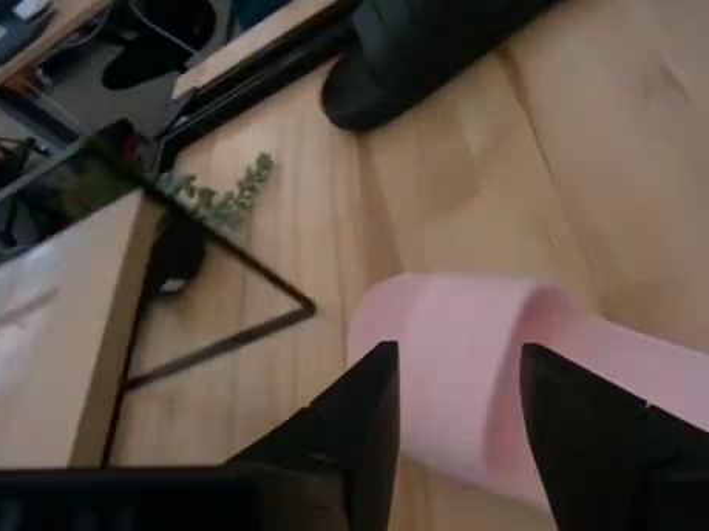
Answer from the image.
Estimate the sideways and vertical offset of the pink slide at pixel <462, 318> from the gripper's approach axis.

Move 1.2 cm right and 4.6 cm down.

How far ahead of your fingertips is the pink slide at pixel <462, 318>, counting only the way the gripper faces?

About 13.0 cm, forward only.

